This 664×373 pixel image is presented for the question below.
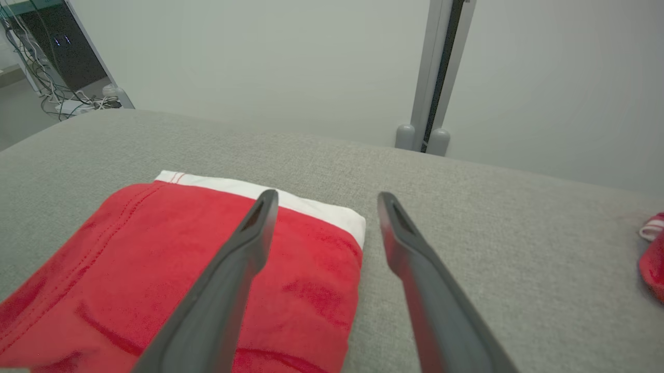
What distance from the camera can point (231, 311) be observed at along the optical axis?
0.06 m

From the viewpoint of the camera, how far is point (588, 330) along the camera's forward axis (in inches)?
5.47

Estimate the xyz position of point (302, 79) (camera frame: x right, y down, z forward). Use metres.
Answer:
(-0.063, -0.238, 0.579)

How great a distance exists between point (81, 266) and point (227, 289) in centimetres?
12.4

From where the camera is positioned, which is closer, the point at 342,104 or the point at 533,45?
the point at 533,45

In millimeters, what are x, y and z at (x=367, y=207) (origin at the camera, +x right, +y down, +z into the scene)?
(32, 21, 221)

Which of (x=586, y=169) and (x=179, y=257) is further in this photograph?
(x=586, y=169)

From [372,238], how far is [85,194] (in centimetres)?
29.0

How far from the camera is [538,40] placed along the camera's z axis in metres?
0.38

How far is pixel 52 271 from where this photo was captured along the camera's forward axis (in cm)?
12.4

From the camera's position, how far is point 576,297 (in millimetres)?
154

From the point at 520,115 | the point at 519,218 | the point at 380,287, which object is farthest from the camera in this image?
the point at 520,115

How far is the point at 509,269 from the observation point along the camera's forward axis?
17.1cm

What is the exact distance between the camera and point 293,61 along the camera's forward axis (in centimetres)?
55.8

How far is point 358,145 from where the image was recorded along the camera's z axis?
1.045 feet

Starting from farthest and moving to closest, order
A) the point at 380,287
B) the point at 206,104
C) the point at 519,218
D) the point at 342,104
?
the point at 206,104 → the point at 342,104 → the point at 519,218 → the point at 380,287

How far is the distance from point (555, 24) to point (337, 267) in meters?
0.49

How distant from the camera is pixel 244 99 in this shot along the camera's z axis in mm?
687

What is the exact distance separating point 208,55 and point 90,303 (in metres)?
0.68

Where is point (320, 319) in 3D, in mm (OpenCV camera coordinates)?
(-5, 66, 122)

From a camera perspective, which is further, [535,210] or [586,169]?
[586,169]

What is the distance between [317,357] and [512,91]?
1.712 ft

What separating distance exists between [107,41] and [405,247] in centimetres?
107.5
